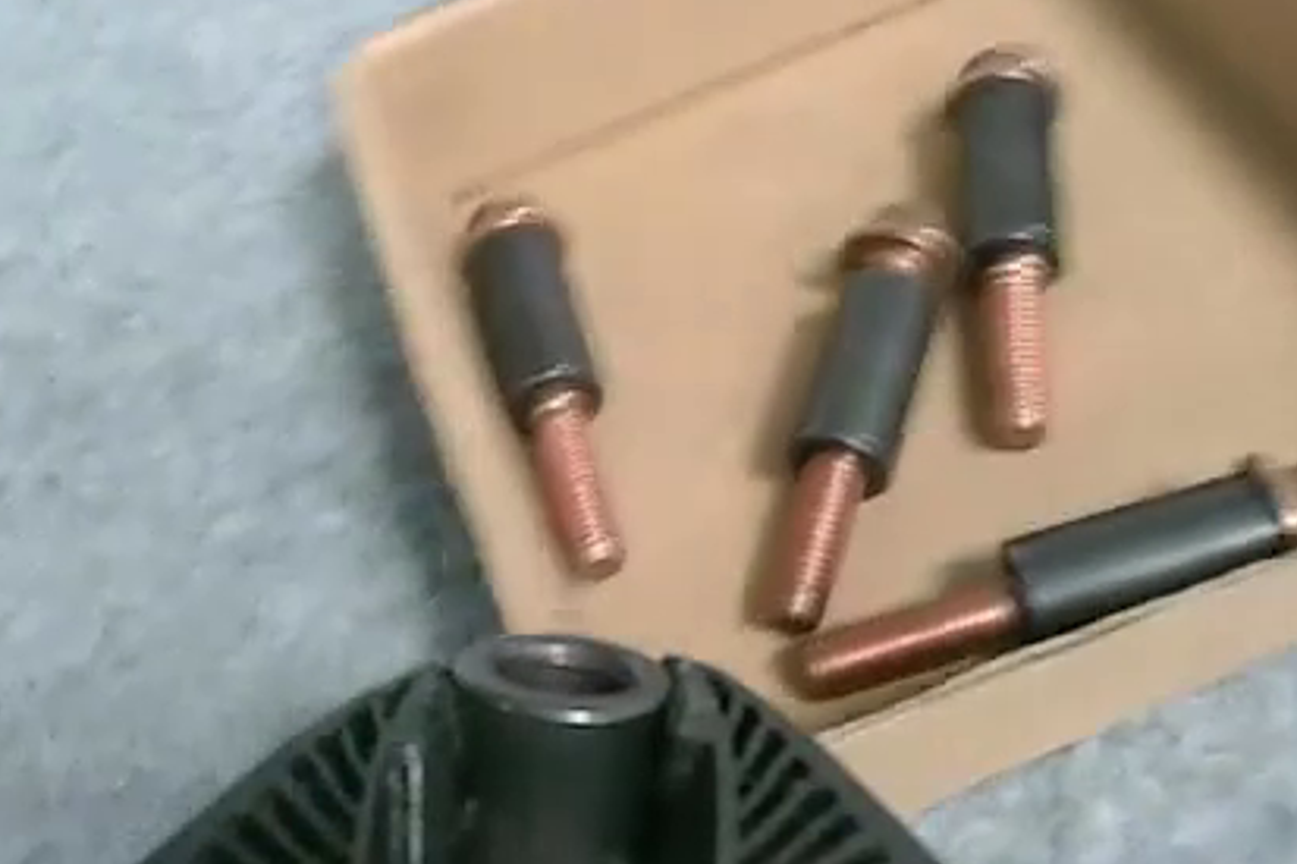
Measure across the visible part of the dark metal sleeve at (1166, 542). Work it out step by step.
Physical span ≈ 3.6 cm
Edge pixels: (1014, 594), (1276, 506)
Apparent span = √((1276 − 1014)² + (594 − 506)²) = 276 px
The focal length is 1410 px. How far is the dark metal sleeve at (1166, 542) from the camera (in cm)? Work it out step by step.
Distance from the camera = focal length × physical span ÷ apparent span = 1410 × 3.6 ÷ 276 = 18.4 cm
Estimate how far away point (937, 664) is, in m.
0.200
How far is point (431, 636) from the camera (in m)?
0.226
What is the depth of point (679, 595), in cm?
21.9
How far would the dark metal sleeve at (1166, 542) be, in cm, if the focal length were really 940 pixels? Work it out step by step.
Distance from the camera = focal length × physical span ÷ apparent span = 940 × 3.6 ÷ 276 = 12.3 cm
